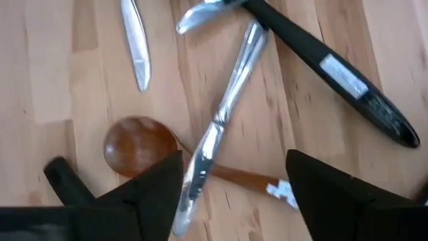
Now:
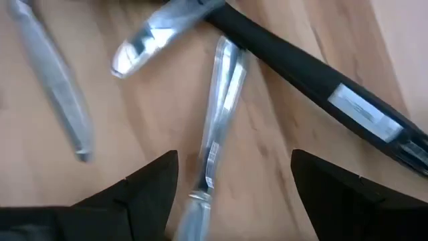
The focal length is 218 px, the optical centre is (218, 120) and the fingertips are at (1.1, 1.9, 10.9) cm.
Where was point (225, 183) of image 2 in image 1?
[238, 121]
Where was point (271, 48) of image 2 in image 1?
[284, 26]
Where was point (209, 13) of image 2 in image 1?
[245, 0]
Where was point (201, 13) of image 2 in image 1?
[239, 0]
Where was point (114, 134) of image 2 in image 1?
[166, 77]
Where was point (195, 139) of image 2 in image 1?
[222, 88]
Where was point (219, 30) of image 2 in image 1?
[251, 14]
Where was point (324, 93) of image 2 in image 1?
[316, 59]
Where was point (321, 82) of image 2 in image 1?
[315, 51]
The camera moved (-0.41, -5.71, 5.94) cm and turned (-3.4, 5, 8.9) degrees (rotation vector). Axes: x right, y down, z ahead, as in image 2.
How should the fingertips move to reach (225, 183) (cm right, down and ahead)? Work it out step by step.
Same point in image 1: (238, 121)
Lens distortion: small
Without the rotation = (238, 121) rotated by (3.4, -5, -8.9) degrees = (218, 106)
Parallax in y = 106 - 183 = -77 px
Pixels from centre = 106 - 120 = -14 px
Depth = (focal length · move down - pixels from centre · move ahead) / parallax = (218 · (-5.71) - (-14) · 5.94) / (-77) = (-1244.78 - (-83.16)) / (-77) = -1161.62 / (-77) = 15.1 cm
Right of the camera = (x - centre x) · depth / focal length = (225 - 218) · 15.1 / 218 = 0.5 cm
Down from the camera = (y - centre y) · depth / focal length = (183 - 120) · 15.1 / 218 = 4.4 cm
From the fingertips = (right, down, depth) - fingertips = (0.5, 4.4, 15.1) - (1.1, 1.9, 10.9) = (-0.6, 2.5, 4.2) cm
Would closing now pinch that exact spot? no
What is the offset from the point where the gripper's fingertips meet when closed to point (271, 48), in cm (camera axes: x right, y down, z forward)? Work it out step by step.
Same point in image 1: (284, 26)
Lens distortion: small
Without the rotation = (284, 26) rotated by (3.4, -5, -8.9) degrees = (249, 5)
Parallax in y = 5 - 48 = -43 px
Pixels from centre = 5 - 120 = -115 px
Depth = (focal length · move down - pixels from centre · move ahead) / parallax = (218 · (-5.71) - (-115) · 5.94) / (-43) = (-1244.78 - (-683.1)) / (-43) = -561.68 / (-43) = 13.1 cm
Right of the camera = (x - centre x) · depth / focal length = (271 - 218) · 13.1 / 218 = 3.2 cm
Down from the camera = (y - centre y) · depth / focal length = (48 - 120) · 13.1 / 218 = -4.3 cm
From the fingertips = (right, down, depth) - fingertips = (3.2, -4.3, 13.1) - (1.1, 1.9, 10.9) = (2.1, -6.2, 2.2) cm
Would closing now pinch that exact spot? no
